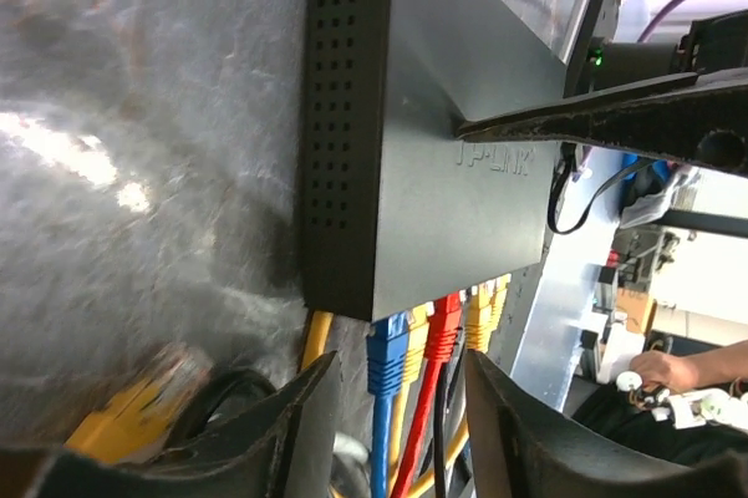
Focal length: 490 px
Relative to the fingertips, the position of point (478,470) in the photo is lower.
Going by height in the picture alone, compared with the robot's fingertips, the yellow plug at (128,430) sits lower.
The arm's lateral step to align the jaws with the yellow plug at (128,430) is 5.9 cm to the left.
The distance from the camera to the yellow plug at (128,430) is 10.6 cm.
